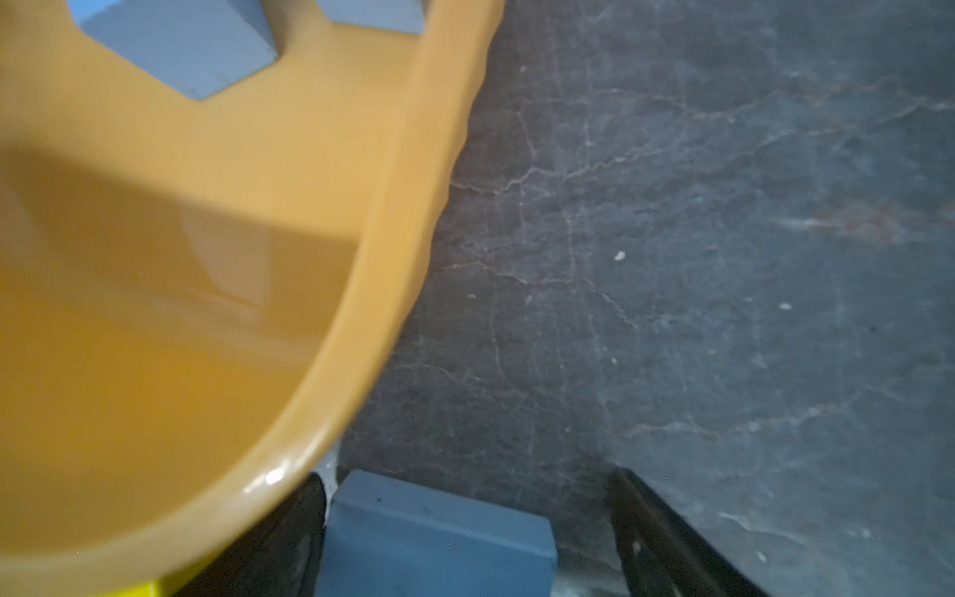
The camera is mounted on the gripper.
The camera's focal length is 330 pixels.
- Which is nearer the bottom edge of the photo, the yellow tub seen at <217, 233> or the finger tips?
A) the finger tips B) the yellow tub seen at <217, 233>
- A
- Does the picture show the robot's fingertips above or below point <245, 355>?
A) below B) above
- A
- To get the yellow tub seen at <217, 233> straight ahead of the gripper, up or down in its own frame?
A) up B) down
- A
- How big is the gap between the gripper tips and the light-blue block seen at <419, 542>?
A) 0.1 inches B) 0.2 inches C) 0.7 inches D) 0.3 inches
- C
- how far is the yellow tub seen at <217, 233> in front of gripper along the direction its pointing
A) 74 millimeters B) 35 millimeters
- B
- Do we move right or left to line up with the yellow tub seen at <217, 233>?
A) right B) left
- B
